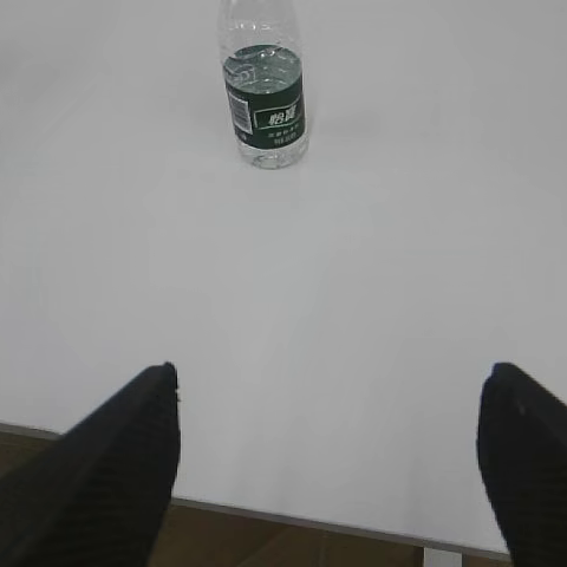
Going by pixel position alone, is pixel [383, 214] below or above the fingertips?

Above.

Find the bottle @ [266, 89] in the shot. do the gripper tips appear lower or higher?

Lower.

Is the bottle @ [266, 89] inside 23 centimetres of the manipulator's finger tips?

No.

